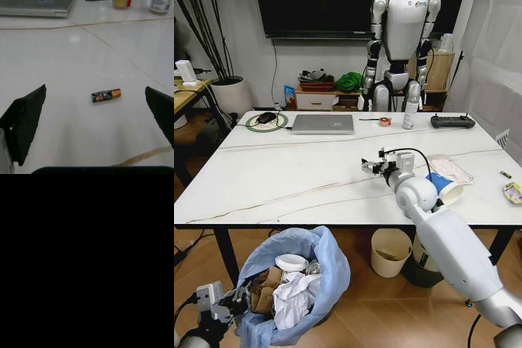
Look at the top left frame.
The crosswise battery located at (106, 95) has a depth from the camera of 17.3cm.
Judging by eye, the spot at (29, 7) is 36.7cm from the camera.
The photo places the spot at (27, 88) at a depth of 19.3cm.
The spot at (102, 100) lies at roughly 17.3cm from the camera.
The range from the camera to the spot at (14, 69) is 22.4cm.
